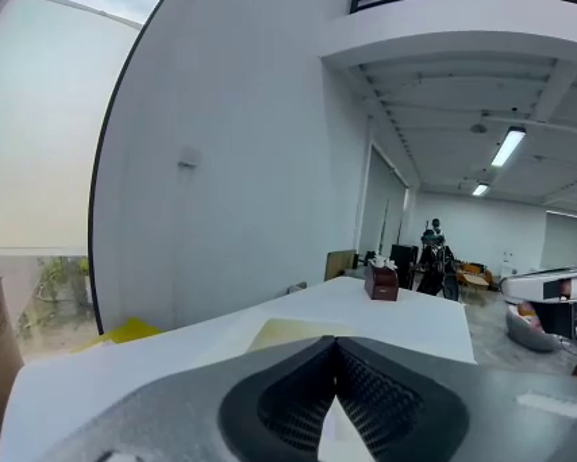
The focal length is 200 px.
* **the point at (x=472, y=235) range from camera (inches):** 136.2
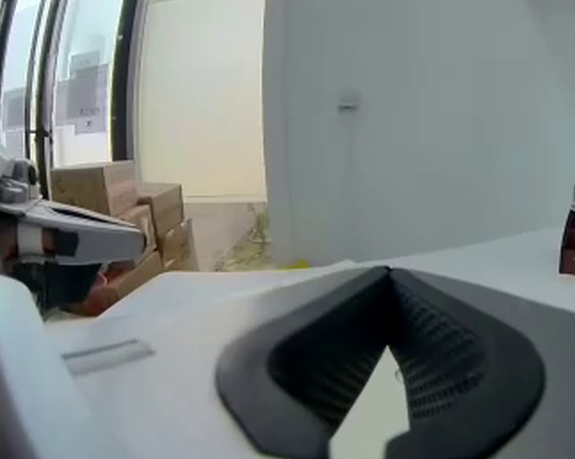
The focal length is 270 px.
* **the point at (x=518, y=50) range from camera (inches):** 31.2
